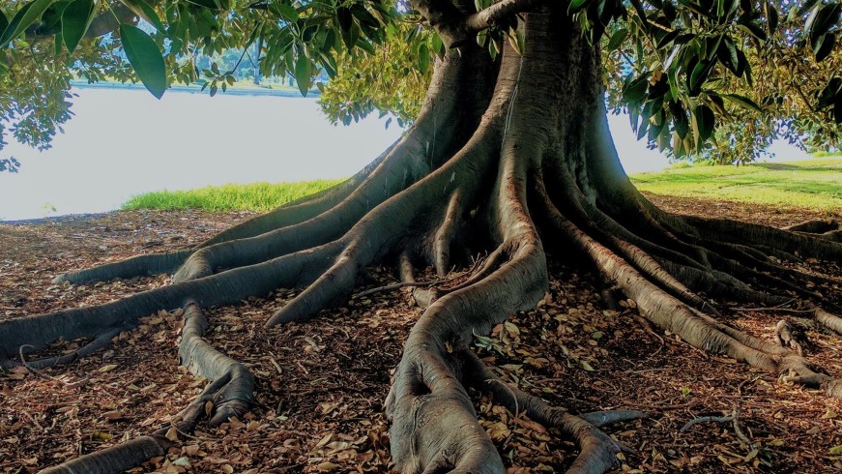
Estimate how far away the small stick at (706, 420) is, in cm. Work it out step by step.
Opposite edges: (680, 428), (734, 418)
True size ≈ 21.1 cm
Apparent size = √((734 - 680)² + (428 - 418)²) = 55 px
Focal length ≈ 700 px
Distance from the camera = focal length · true size / apparent size = 700 · 21.1 / 55 = 268.5 cm
